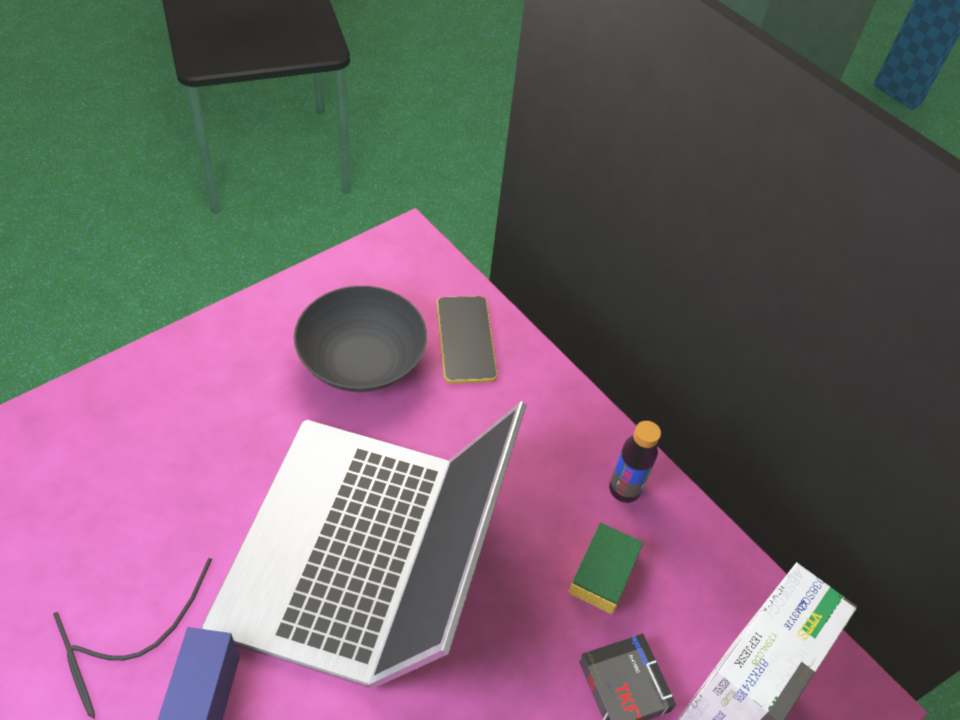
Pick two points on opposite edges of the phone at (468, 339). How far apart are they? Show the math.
Physical span: about 7.4 cm
Edge pixels: (440, 342), (491, 337)
Span in the image = sqrt((491 - 440)^2 + (342 - 337)^2) = 51 px
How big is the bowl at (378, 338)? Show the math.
Physical span: about 18.1 cm
Edge pixels: (294, 338), (426, 338)
Span in the image = 426 - 294 = 132 px
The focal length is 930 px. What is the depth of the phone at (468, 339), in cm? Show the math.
Distance from the camera = focal length * physical span / span in the image = 930 * 7.4 / 51 = 134.9 cm
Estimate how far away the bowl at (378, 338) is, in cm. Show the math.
Distance from the camera = focal length * physical span / span in the image = 930 * 18.1 / 132 = 127.5 cm
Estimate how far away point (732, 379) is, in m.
1.386
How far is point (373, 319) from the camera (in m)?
1.341
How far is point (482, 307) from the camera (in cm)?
138.3
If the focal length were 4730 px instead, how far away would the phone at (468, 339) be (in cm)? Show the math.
Distance from the camera = focal length * physical span / span in the image = 4730 * 7.4 / 51 = 686.3 cm
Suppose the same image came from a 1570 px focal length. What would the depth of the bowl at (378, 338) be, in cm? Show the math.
Distance from the camera = focal length * physical span / span in the image = 1570 * 18.1 / 132 = 215.3 cm
